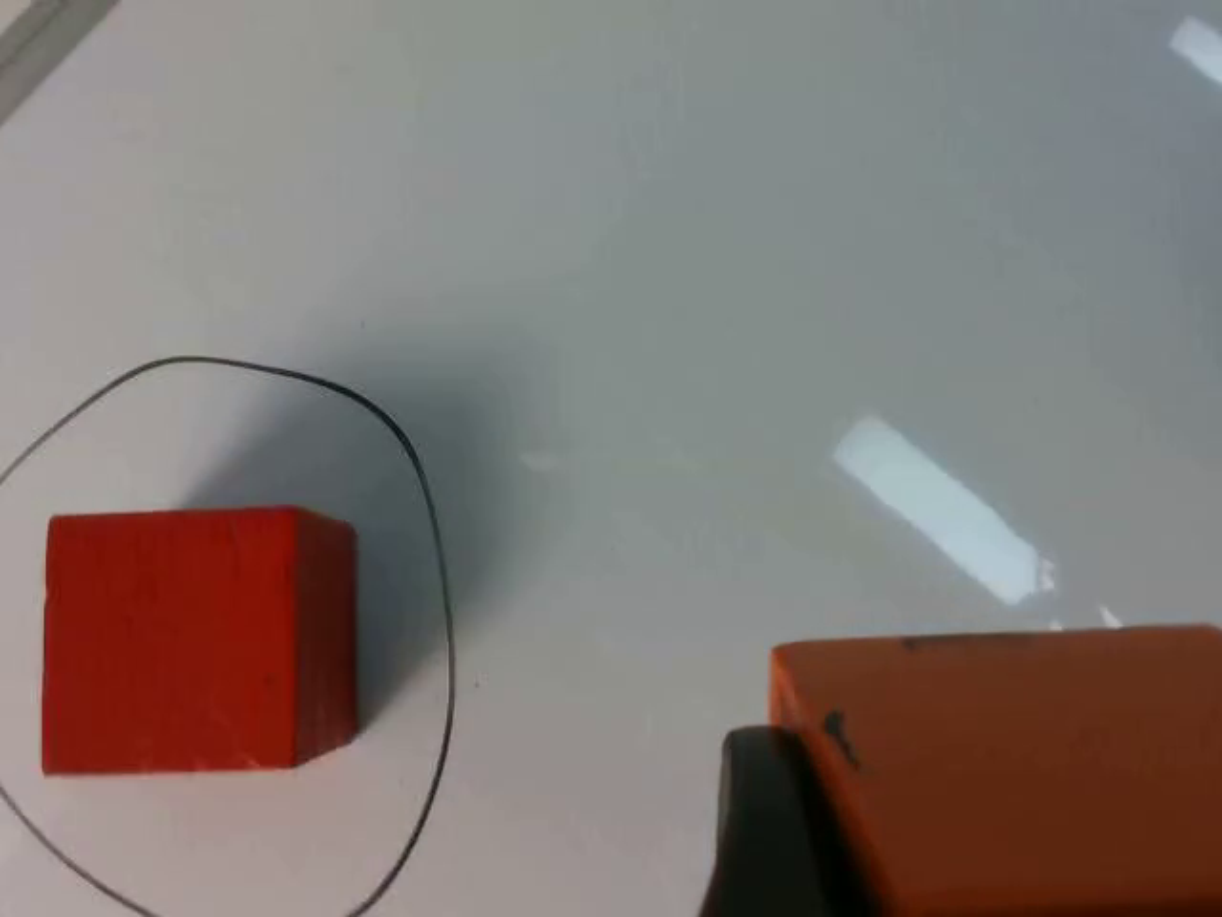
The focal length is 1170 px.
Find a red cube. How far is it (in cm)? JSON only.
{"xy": [193, 640], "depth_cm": 22.5}
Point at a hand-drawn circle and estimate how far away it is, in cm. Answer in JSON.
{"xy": [430, 556], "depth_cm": 28.8}
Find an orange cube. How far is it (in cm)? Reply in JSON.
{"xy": [1012, 763], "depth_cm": 9.3}
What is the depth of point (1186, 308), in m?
0.297
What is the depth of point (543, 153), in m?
0.307
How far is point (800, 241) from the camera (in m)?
0.301
